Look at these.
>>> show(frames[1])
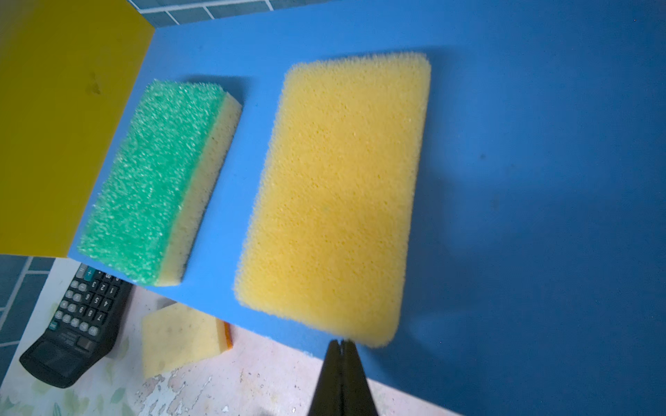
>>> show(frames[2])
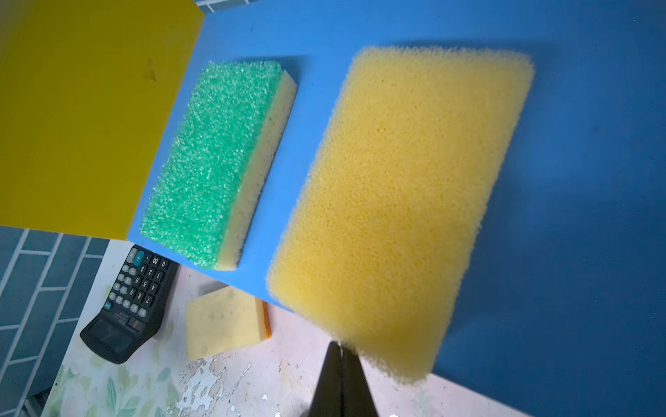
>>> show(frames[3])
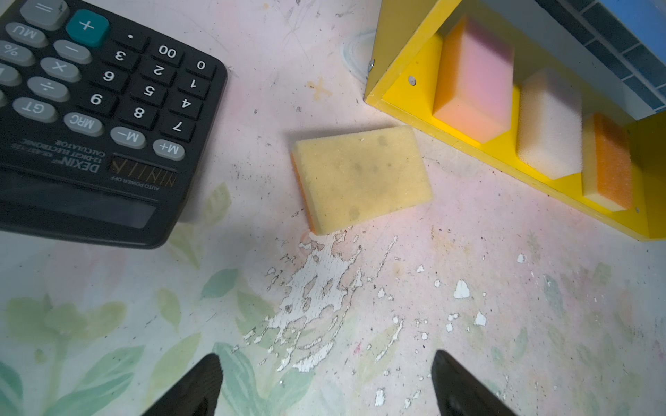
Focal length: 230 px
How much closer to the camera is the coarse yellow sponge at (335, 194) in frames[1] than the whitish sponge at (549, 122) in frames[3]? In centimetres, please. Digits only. 16.6
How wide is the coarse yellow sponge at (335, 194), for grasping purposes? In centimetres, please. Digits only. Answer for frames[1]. 6.7
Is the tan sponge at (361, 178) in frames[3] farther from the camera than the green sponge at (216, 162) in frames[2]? Yep.
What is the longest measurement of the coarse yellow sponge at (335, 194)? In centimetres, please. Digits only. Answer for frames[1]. 11.1
